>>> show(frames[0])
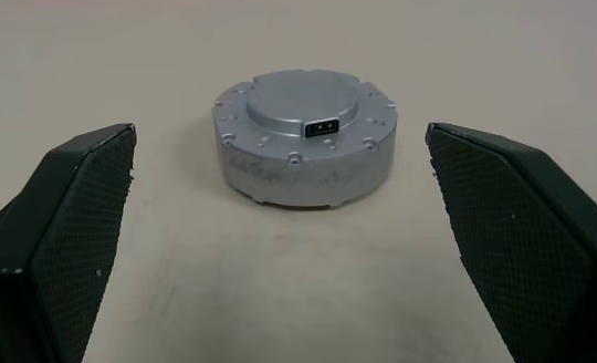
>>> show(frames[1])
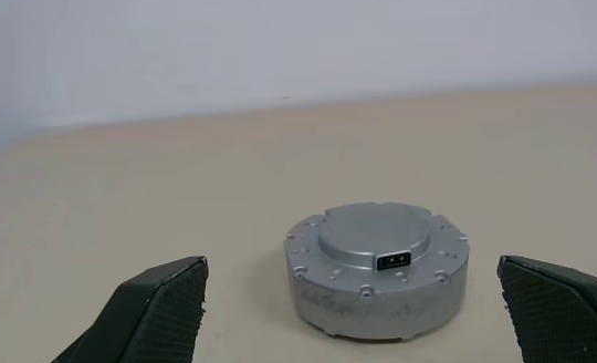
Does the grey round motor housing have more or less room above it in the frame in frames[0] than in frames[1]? less
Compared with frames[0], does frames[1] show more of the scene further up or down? up
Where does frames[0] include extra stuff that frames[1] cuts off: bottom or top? bottom
